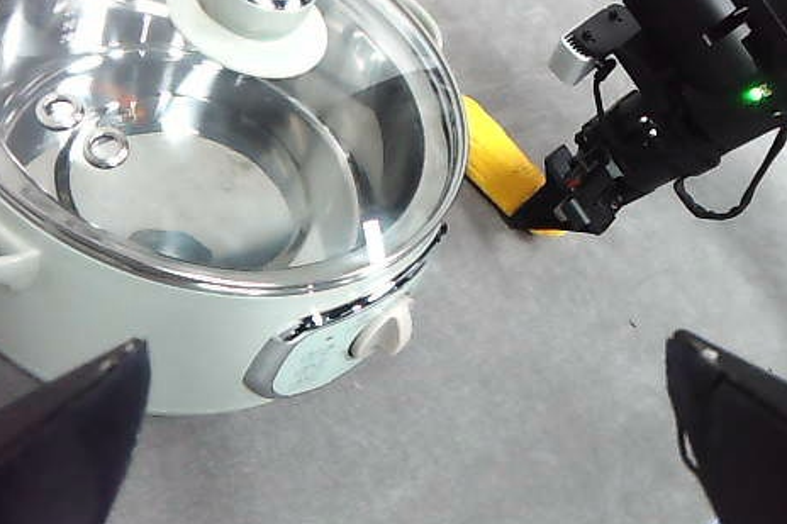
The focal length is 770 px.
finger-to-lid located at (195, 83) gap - 355 millimetres
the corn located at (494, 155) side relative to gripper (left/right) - right
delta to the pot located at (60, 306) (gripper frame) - left 134 millimetres, down 69 millimetres, forward 151 millimetres
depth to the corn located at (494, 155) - 556 millimetres
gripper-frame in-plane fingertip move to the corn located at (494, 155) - right 61 millimetres, down 89 millimetres
